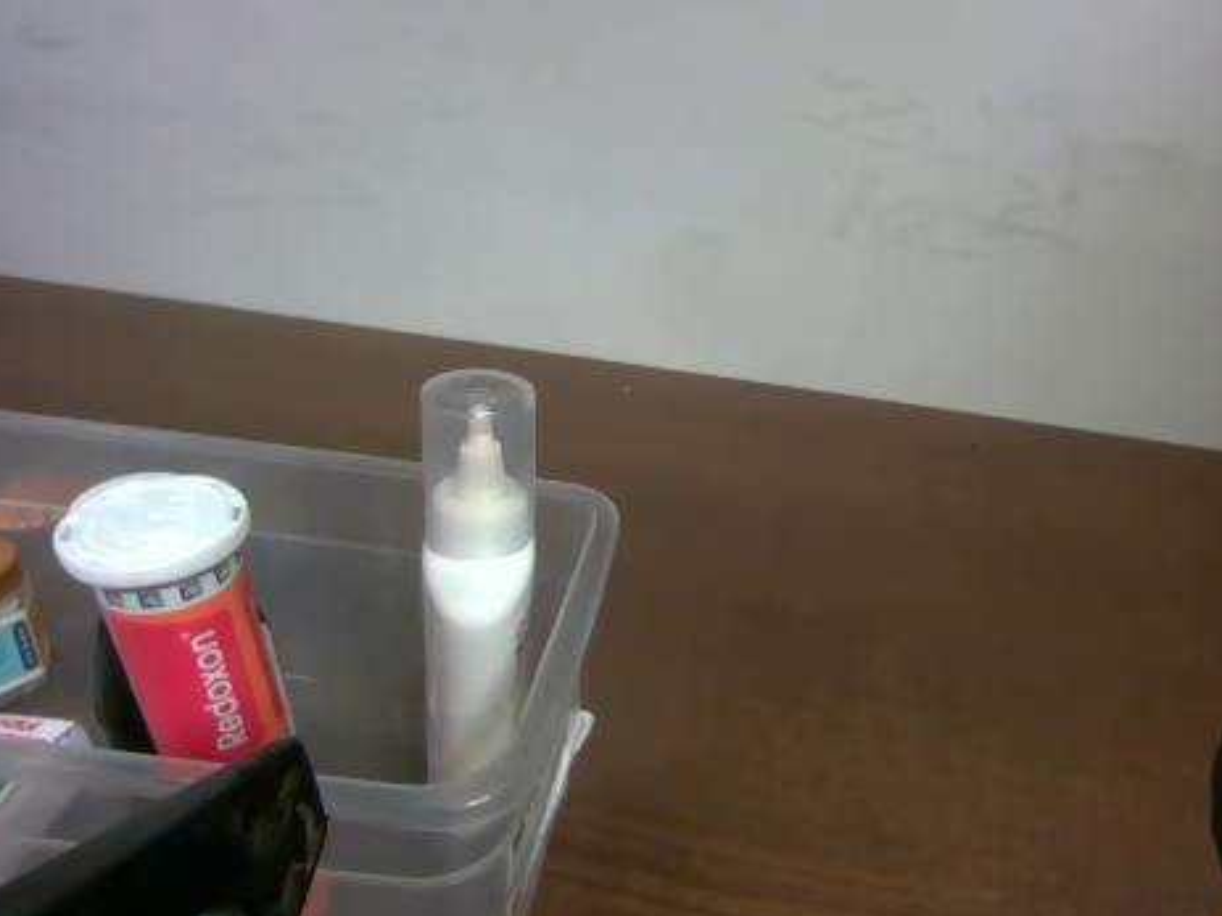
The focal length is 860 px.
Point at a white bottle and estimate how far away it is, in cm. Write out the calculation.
Position in the image: (479, 545)
Edge pixels: (423, 578), (531, 578)
Span in the image = 531 − 423 = 108 px
True span ≈ 2.9 cm
Distance = focal length × true span ÷ span in the image = 860 × 2.9 ÷ 108 = 23.1 cm
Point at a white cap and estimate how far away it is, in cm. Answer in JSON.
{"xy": [154, 523], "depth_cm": 18.2}
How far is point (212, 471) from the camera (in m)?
0.287
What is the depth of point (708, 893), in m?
0.273
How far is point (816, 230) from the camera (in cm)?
57.7
